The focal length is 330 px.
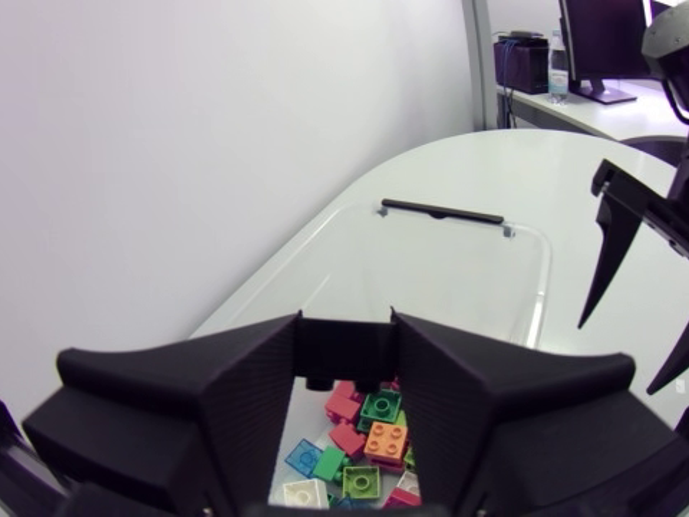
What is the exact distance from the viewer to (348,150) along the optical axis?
2.276ft

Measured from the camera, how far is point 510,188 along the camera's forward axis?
570mm

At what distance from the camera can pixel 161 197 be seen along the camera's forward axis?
1.299 ft

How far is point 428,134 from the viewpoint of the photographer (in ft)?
3.247

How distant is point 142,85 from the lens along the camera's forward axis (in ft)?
1.060

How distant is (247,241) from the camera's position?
0.539m

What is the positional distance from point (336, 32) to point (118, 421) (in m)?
0.732

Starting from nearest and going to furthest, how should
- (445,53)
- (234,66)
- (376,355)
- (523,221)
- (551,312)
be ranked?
(376,355)
(551,312)
(234,66)
(523,221)
(445,53)

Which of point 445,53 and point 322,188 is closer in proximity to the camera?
point 322,188

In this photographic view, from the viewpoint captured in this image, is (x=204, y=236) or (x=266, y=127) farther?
(x=266, y=127)

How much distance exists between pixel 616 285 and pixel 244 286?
0.575 m

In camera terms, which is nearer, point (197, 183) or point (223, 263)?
point (197, 183)

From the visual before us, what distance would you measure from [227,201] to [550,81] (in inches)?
44.74

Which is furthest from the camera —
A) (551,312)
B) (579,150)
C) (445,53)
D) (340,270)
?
(445,53)

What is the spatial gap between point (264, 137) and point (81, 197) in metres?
0.316

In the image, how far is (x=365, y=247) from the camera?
1.002 ft

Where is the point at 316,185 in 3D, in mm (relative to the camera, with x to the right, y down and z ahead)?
(-56, -145, 639)

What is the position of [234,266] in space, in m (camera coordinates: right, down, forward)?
(-0.184, 0.015, 0.527)

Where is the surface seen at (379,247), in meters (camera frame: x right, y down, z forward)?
(0.033, -0.010, 0.302)

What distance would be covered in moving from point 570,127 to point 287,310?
114.9 centimetres

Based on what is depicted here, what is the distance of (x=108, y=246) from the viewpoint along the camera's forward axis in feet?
1.131

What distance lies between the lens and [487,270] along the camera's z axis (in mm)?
254

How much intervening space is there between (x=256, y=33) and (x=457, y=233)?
46.1 centimetres
